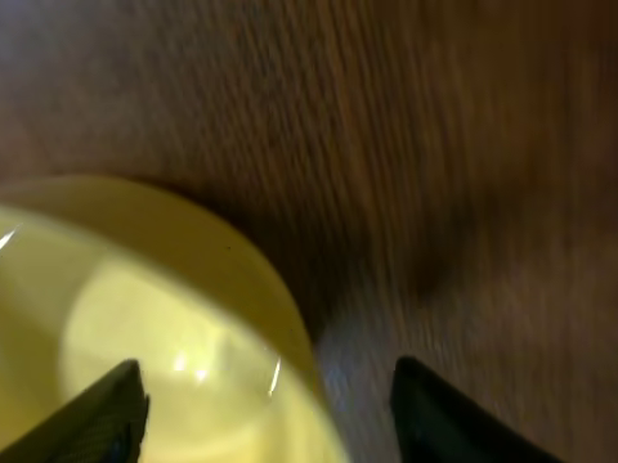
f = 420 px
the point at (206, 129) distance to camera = 0.088 m
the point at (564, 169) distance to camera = 0.090 m
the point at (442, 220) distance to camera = 0.095 m
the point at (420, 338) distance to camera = 0.109 m
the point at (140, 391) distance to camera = 0.090 m
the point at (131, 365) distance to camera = 0.085 m
